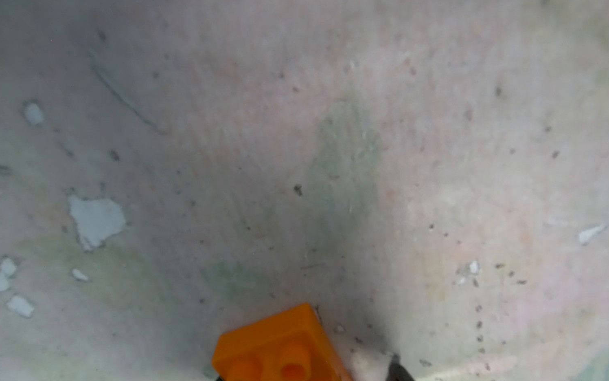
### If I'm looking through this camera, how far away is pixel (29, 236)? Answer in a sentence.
The depth of pixel (29, 236) is 7.4cm.

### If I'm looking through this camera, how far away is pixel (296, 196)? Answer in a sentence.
The depth of pixel (296, 196) is 6.8cm.

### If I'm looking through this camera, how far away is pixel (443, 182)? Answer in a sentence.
The depth of pixel (443, 182) is 6.6cm.

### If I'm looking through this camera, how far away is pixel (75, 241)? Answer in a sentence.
The depth of pixel (75, 241) is 7.4cm.

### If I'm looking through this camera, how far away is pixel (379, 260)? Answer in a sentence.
The depth of pixel (379, 260) is 7.4cm.

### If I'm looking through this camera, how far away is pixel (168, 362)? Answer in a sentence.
The depth of pixel (168, 362) is 8.9cm.

